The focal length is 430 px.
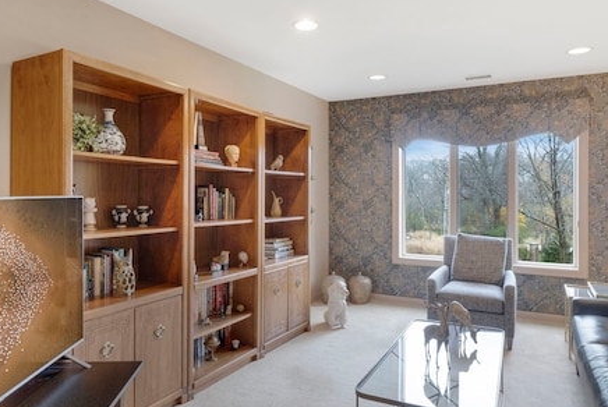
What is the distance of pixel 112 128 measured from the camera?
238 cm

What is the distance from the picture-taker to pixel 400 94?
500 cm

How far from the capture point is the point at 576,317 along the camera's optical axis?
9.95ft

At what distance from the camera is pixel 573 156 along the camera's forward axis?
14.2ft

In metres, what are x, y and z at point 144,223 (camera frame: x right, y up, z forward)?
(-1.01, -0.12, 2.73)

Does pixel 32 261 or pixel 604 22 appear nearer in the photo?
pixel 32 261

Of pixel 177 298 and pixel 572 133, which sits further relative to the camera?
pixel 572 133

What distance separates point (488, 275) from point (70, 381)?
11.6 ft

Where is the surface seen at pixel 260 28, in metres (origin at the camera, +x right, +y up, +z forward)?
(-0.31, 1.23, 2.97)

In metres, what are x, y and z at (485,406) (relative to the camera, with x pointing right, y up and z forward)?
(0.78, -0.86, 1.91)

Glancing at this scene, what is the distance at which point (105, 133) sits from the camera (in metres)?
2.34

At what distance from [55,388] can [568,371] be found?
3.30 m

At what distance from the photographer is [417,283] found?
5028 mm

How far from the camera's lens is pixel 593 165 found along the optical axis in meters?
4.19

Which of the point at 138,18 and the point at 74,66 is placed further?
the point at 138,18

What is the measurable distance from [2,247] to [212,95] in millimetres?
2070

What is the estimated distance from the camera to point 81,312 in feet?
6.30

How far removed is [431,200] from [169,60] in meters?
3.29

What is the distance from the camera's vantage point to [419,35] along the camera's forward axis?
3.11 m

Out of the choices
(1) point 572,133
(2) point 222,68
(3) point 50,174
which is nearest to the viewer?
(3) point 50,174

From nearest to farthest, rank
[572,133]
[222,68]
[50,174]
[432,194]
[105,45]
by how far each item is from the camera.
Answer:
[50,174] < [105,45] < [222,68] < [572,133] < [432,194]

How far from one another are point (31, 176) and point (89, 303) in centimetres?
72

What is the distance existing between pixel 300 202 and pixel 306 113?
4.16ft
